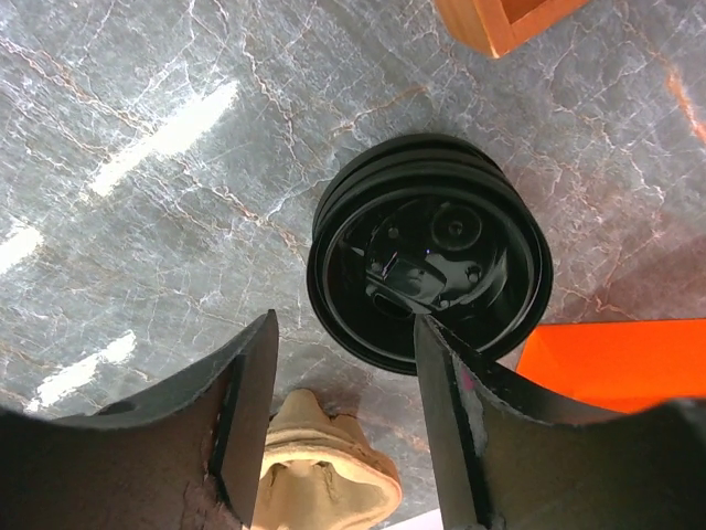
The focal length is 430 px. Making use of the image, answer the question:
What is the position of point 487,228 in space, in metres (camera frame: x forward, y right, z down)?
(0.161, 0.051, -0.014)

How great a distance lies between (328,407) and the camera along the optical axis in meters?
0.290

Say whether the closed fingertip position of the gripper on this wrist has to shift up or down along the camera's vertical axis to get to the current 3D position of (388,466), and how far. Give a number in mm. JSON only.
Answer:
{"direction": "down", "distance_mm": 95}

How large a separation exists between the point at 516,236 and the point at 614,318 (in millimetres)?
165

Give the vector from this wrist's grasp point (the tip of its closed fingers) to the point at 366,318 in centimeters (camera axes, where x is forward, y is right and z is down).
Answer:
(3.2, 0.9, 0.1)

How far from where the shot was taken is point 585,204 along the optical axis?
217mm

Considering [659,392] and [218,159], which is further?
[659,392]

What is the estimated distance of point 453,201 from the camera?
6.17 inches

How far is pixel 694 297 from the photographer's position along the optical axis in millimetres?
265

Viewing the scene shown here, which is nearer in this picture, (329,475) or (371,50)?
(371,50)

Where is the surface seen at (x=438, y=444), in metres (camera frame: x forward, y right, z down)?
(0.106, 0.022, 0.044)

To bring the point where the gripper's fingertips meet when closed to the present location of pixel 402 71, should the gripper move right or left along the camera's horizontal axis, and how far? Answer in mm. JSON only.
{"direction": "right", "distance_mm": 22}

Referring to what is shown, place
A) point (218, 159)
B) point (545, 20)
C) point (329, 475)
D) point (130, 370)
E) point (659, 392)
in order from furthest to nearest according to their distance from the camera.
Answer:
point (329, 475) → point (130, 370) → point (659, 392) → point (218, 159) → point (545, 20)

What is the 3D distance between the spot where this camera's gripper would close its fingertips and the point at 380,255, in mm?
36

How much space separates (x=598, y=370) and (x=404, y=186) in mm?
170

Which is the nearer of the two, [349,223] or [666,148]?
[349,223]

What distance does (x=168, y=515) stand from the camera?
63 millimetres

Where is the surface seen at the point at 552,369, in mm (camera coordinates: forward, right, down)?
(243, 114, 59)

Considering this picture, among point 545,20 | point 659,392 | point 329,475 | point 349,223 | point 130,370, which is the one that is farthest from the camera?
point 329,475

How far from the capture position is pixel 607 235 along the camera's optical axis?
9.08 inches

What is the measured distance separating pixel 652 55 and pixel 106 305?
279 mm

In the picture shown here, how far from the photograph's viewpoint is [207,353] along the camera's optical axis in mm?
249

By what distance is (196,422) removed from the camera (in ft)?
0.226

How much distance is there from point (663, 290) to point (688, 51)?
0.461ft

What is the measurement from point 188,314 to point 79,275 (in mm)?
55

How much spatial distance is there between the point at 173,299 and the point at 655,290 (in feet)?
0.917

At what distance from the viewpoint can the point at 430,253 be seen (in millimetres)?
169
